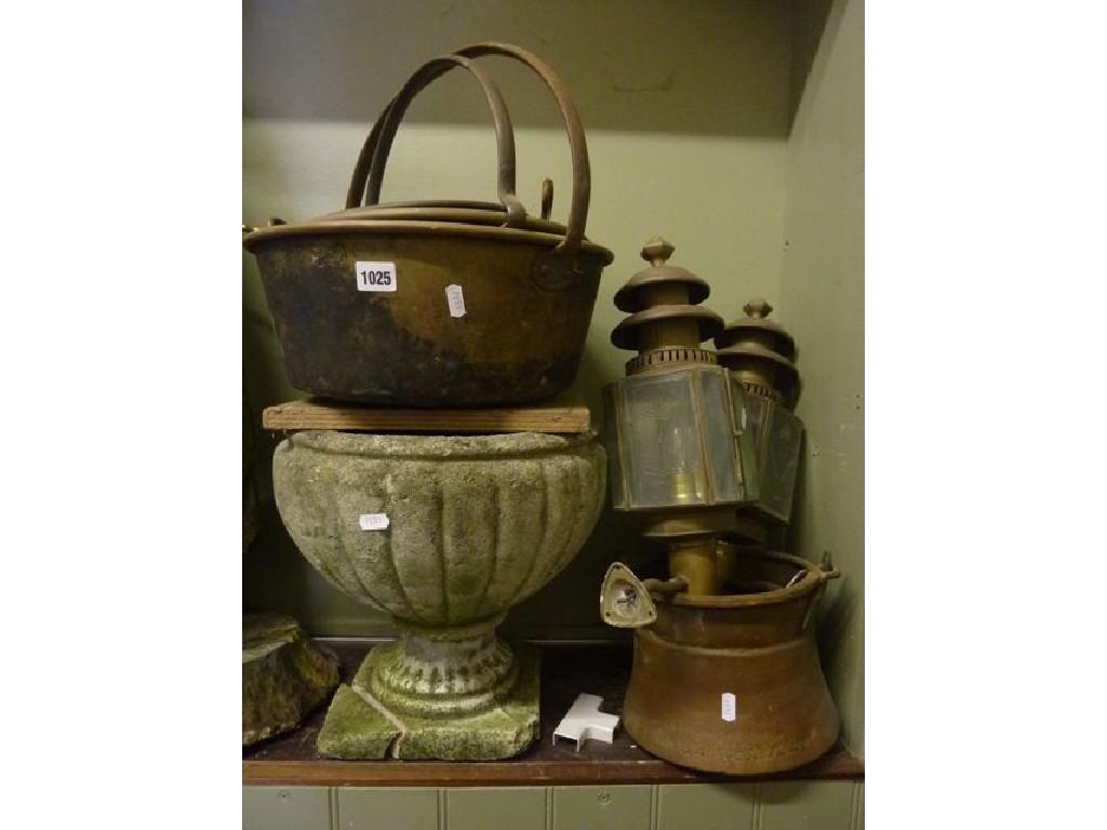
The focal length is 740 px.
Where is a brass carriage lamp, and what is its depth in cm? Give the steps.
Position in the image: (677, 423)
Edge pixels: (656, 237), (696, 592)
Size in pixels = √((696 - 656)² + (592 - 237)²) = 357 px
Actual size ≈ 37.1 cm
Distance = focal length · actual size / size in pixels = 740 · 37.1 / 357 = 76.9 cm
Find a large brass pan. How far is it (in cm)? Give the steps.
Position in the image: (436, 276)
Edge pixels: (283, 352), (589, 196)
Size in pixels = √((589 - 283)² + (352 - 196)²) = 343 px
Actual size ≈ 31.3 cm
Distance = focal length · actual size / size in pixels = 740 · 31.3 / 343 = 67.5 cm
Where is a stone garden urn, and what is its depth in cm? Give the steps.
Position in the image: (440, 574)
Edge pixels: (429, 757), (443, 439)
Size in pixels = √((443 - 429)² + (757 - 439)²) = 318 px
Actual size ≈ 30.3 cm
Distance = focal length · actual size / size in pixels = 740 · 30.3 / 318 = 70.5 cm
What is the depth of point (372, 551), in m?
0.68
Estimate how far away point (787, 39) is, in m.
0.98
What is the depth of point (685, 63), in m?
0.98
